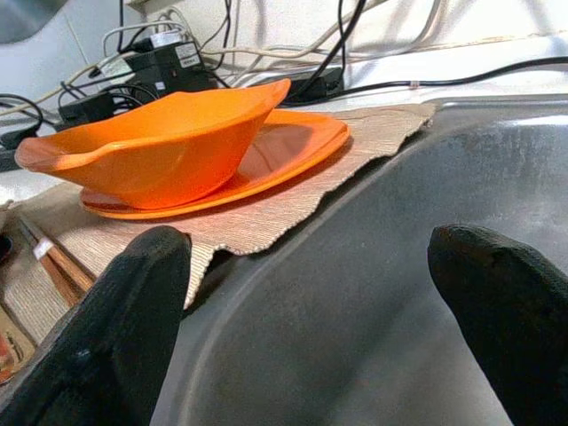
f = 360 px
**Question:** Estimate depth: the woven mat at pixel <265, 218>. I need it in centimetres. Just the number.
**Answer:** 20.0

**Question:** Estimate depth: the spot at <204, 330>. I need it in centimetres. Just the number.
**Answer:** 14.6

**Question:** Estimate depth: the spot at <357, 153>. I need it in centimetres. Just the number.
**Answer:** 25.1

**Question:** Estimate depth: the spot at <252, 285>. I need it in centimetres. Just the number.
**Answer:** 16.8

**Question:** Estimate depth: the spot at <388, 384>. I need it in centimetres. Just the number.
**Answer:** 27.1

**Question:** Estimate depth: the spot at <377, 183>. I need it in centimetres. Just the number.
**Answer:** 24.2

